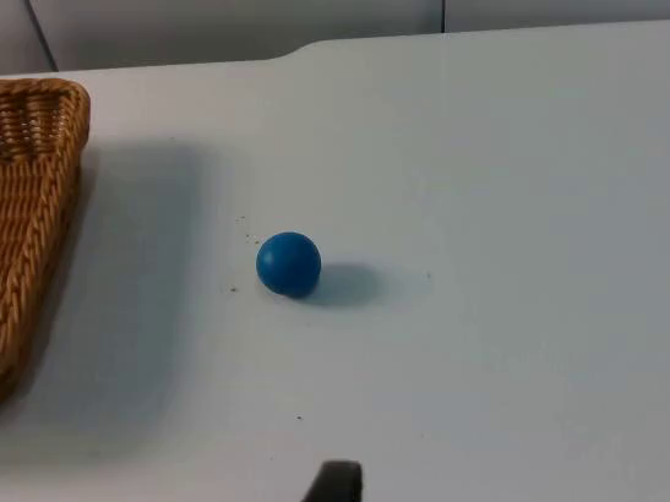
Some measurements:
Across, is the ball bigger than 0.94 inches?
Yes
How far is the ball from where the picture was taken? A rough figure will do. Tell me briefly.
The range from the camera to the ball is 18 inches.
